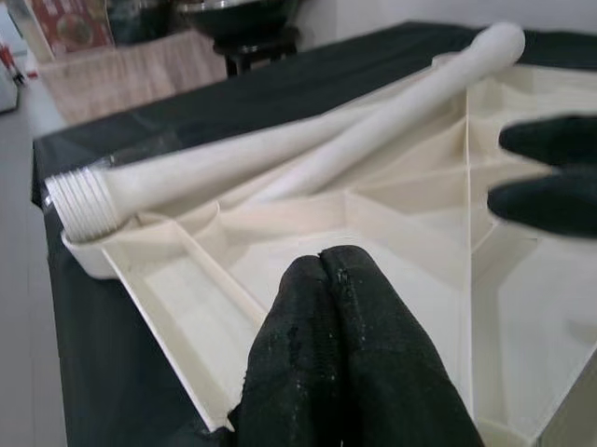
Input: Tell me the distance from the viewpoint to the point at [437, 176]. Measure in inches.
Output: 12
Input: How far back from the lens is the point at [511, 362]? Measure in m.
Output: 0.19
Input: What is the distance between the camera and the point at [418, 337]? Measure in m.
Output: 0.06
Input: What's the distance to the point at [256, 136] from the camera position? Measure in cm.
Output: 35
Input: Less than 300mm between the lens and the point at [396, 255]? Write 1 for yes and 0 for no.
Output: 1
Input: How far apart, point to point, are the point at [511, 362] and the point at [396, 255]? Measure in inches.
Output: 4
